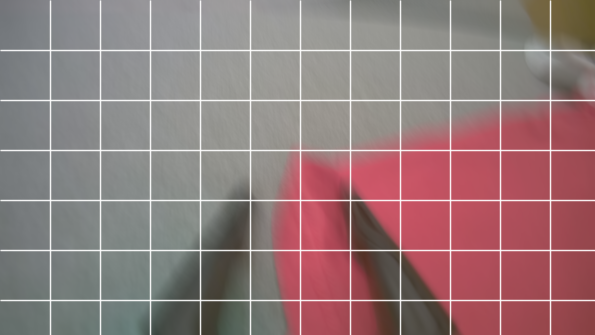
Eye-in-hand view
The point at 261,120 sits twelve centimetres from the camera.
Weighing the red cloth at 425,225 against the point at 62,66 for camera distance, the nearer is the red cloth at 425,225.
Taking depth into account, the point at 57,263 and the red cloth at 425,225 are fifteen centimetres apart.
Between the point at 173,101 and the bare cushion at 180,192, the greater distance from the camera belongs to the point at 173,101.
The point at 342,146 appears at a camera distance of twelve centimetres.
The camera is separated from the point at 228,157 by eleven centimetres.
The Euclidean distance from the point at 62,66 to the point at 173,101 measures eight centimetres.
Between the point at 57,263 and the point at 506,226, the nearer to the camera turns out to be the point at 57,263.
